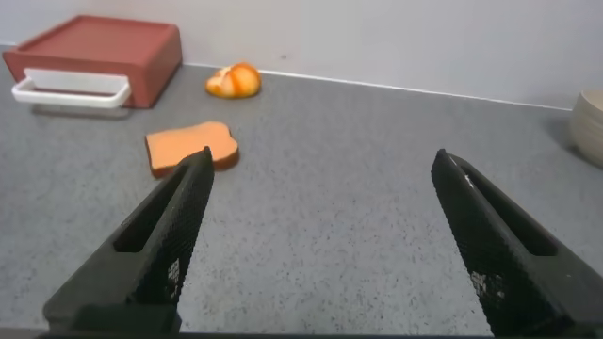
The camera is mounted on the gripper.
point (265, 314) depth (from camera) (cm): 28.1
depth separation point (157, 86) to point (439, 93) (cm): 17.2
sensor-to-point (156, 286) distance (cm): 7.3
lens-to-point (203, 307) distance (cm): 27.9
